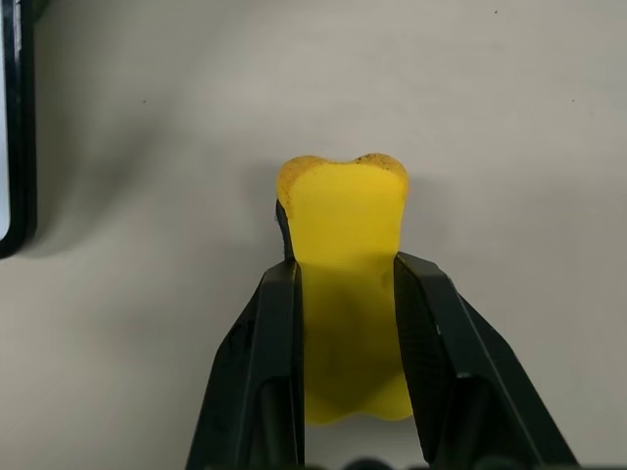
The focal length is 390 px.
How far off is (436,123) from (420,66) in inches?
1.01

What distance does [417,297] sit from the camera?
77 mm

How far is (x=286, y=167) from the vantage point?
9.5 centimetres

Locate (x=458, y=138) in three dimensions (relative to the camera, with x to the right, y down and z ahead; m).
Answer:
(0.054, -0.035, 0.139)

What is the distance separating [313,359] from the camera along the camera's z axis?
0.092m

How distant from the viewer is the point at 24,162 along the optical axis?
0.100 meters

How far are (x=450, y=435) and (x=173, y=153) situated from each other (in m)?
0.109

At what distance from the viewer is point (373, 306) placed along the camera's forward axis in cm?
9.5

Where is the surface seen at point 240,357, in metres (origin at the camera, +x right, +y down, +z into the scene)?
(-0.011, 0.021, 0.064)

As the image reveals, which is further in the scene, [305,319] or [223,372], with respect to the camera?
[305,319]

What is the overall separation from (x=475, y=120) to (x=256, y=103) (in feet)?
0.264

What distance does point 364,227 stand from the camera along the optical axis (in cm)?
9.5

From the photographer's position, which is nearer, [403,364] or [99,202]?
[403,364]

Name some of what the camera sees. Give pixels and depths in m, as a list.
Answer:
- yellow eraser (345, 220): 0.094 m

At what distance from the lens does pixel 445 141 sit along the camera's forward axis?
0.452ft

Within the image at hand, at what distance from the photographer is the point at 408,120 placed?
0.455ft

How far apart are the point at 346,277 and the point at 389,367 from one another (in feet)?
0.080

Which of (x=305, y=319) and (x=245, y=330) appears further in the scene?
(x=305, y=319)
